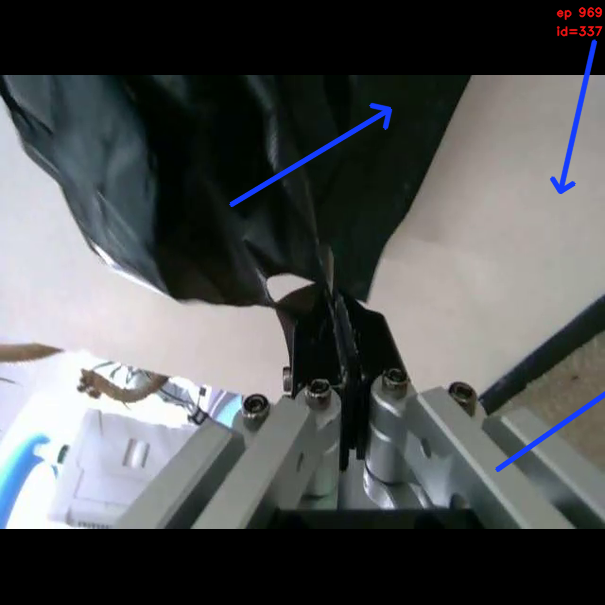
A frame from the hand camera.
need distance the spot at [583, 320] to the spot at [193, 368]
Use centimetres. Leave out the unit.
68.8

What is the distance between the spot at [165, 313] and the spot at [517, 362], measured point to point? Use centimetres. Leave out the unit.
63.2

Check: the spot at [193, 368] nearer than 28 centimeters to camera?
No

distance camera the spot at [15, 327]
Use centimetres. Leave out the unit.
55.5

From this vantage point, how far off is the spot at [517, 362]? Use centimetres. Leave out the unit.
55.4

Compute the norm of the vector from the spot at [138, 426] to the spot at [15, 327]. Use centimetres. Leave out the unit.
70.7

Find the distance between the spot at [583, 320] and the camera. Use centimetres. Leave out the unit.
47.4

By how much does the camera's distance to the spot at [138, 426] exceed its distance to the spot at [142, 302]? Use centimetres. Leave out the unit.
66.7

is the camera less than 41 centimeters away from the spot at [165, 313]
No

